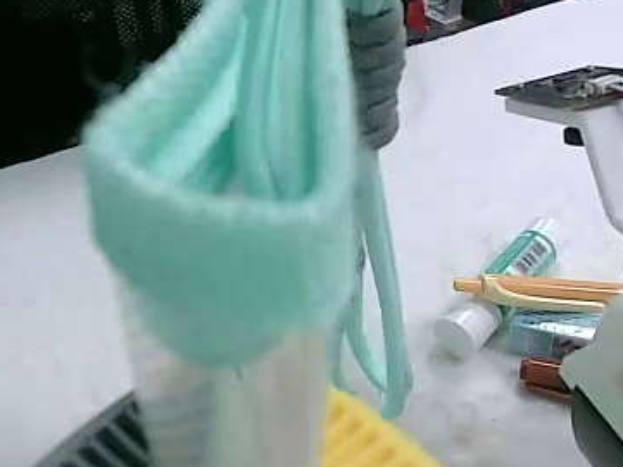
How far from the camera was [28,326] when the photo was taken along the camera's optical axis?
34.9cm

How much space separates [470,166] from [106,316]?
0.204 meters

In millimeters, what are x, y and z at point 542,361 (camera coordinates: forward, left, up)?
(307, -89, -49)

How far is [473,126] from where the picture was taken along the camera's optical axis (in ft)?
1.473

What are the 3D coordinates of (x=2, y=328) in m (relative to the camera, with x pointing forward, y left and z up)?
(0.350, 0.141, -0.043)

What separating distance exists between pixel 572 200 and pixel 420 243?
8.0cm

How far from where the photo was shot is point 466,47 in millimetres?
525

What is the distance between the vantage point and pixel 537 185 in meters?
0.401

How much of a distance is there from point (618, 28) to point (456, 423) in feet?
1.130

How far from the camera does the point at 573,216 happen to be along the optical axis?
379 mm

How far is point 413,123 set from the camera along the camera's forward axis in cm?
45.8

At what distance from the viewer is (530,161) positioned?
41.7cm

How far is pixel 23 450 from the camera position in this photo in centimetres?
29.6

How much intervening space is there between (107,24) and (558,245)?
1.228 feet
